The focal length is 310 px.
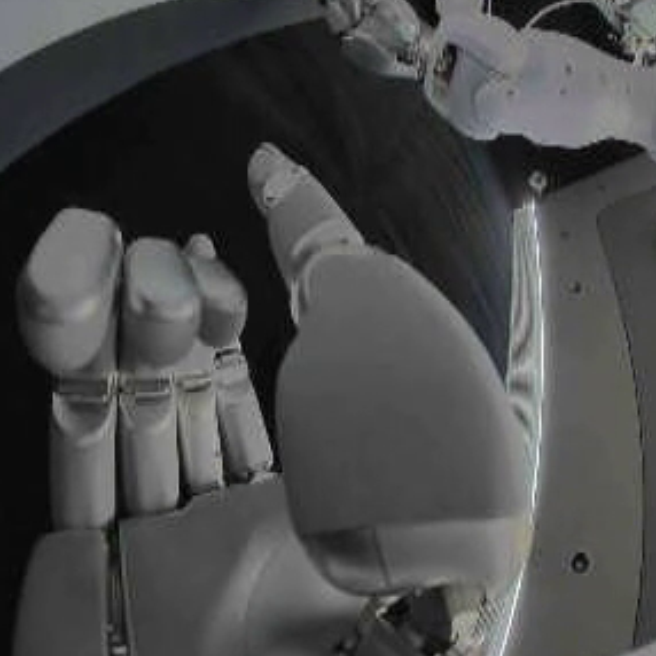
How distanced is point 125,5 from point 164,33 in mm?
81

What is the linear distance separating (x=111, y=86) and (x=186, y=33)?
9.4 cm

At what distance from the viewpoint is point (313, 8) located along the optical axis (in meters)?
0.448

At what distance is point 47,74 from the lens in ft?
0.427

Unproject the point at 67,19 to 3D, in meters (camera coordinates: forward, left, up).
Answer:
(0.109, 0.159, 0.158)

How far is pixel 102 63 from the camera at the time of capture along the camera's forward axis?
0.572 ft

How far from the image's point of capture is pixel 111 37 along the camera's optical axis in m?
0.160

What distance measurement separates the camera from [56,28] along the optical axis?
0.106 m

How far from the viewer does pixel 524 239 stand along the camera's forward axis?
2.618 metres

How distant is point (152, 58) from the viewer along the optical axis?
23.2 cm

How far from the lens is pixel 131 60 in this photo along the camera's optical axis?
0.682ft

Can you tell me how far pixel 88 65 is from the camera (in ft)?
0.533

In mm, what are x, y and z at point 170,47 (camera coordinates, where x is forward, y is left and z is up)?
(241, 156, 237)

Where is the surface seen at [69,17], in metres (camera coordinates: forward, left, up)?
(0.109, 0.158, 0.160)
